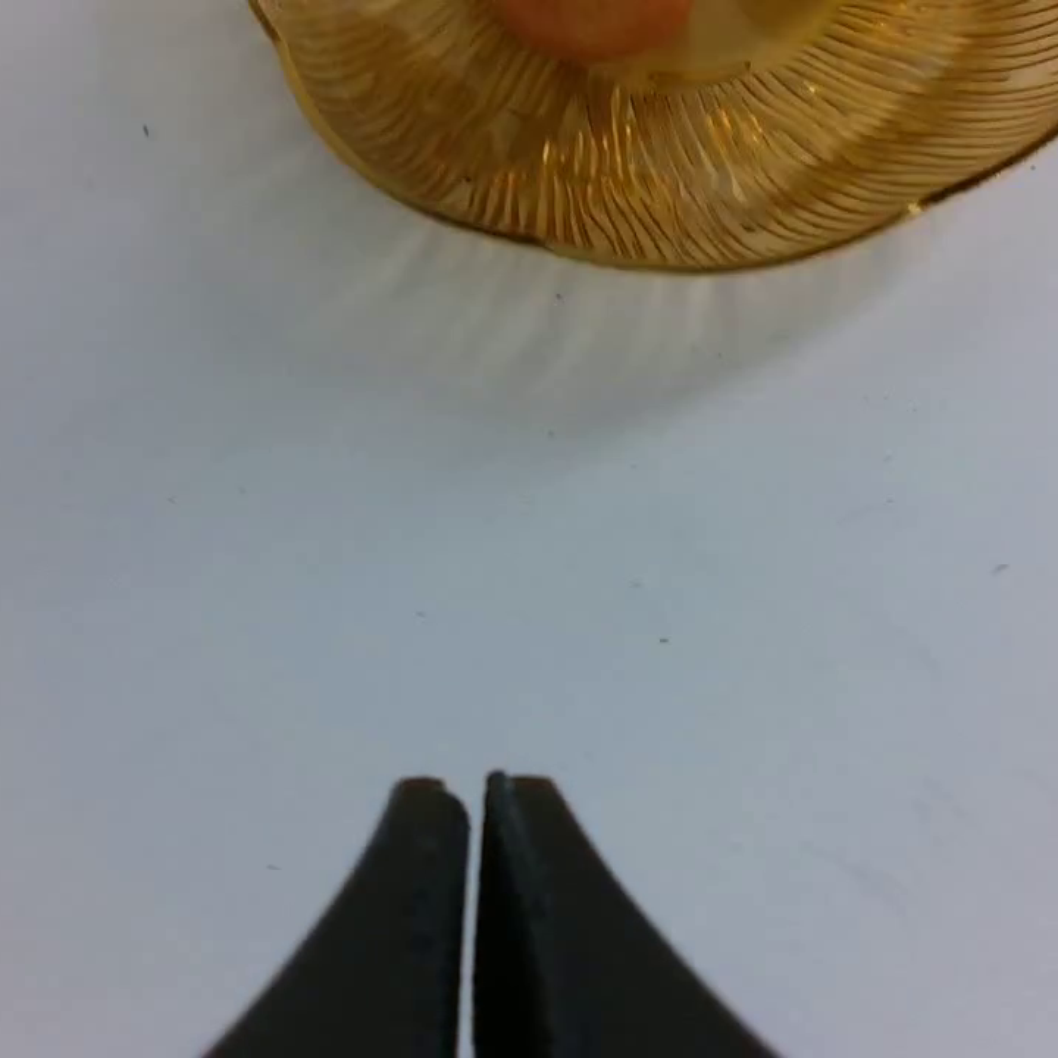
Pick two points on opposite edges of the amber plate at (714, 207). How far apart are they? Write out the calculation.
Physical size ≈ 18.6 cm
Opposite edges: (318, 136), (1055, 136)
Apparent size = 1055 - 318 = 737 px
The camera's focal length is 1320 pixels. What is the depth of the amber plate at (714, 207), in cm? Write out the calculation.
Distance = focal length × physical size / apparent size = 1320 × 18.6 / 737 = 33.3 cm
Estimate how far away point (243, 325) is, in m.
0.378
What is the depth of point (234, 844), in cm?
35.4
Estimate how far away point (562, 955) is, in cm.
8.5
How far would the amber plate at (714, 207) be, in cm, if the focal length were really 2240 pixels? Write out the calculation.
Distance = focal length × physical size / apparent size = 2240 × 18.6 / 737 = 56.5 cm
